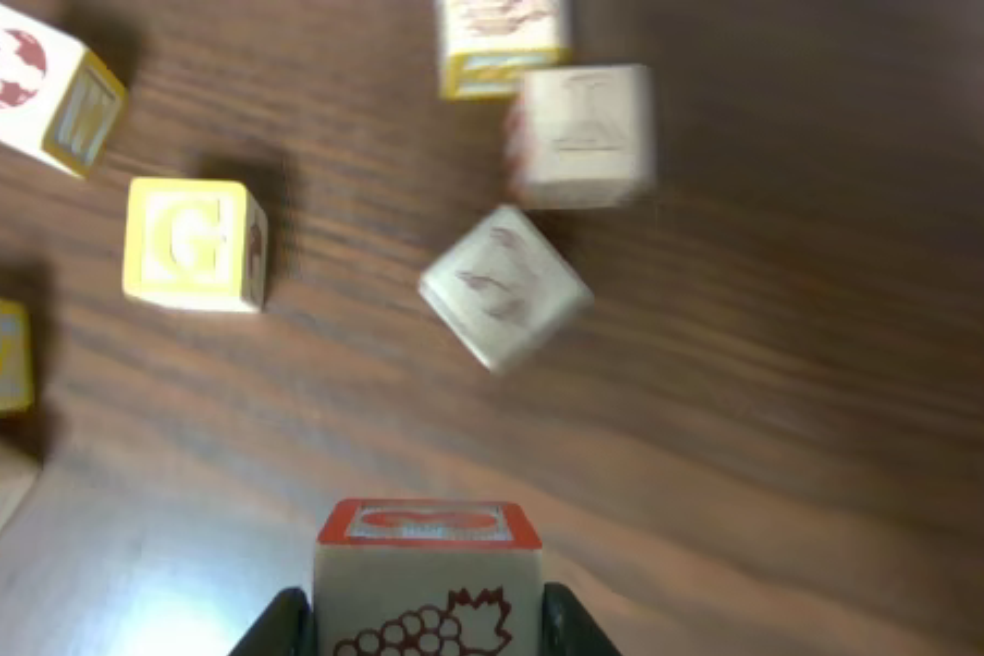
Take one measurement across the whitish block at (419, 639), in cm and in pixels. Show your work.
True span ≈ 2.7 cm
Edge pixels: (319, 637), (539, 642)
Apparent span = sqrt((539 - 319)^2 + (642 - 637)^2) = 220 px
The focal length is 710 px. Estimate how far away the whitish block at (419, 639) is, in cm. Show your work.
Depth = focal length * true span / apparent span = 710 * 2.7 / 220 = 8.7 cm
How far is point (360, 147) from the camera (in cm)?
21.0
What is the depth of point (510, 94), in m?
0.21
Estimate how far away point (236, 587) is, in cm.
20.8
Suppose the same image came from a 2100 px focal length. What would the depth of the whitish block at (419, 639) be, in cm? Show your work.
Depth = focal length * true span / apparent span = 2100 * 2.7 / 220 = 25.8 cm
